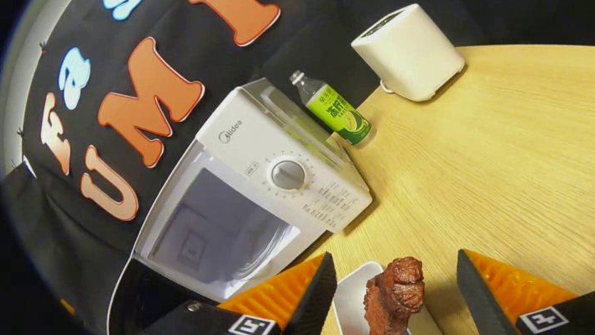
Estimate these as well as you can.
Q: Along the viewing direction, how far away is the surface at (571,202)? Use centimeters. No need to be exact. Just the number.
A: 13
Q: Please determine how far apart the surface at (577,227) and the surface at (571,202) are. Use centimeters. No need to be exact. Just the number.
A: 3
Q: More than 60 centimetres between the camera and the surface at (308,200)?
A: No
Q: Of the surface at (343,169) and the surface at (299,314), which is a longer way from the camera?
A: surface at (343,169)
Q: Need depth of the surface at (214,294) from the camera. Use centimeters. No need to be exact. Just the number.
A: 47
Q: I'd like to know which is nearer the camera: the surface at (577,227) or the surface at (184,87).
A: surface at (577,227)
